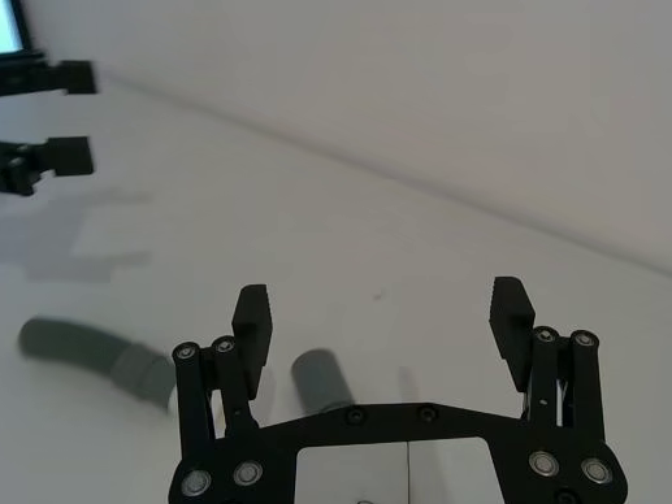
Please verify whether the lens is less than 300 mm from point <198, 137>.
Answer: no
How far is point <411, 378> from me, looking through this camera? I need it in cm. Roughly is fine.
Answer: roughly 31 cm
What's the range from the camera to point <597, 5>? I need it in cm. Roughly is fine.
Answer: roughly 33 cm
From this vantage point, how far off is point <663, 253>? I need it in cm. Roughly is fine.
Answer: roughly 39 cm
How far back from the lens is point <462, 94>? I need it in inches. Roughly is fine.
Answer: roughly 16 in
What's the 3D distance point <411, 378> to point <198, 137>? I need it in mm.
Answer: roughly 353 mm
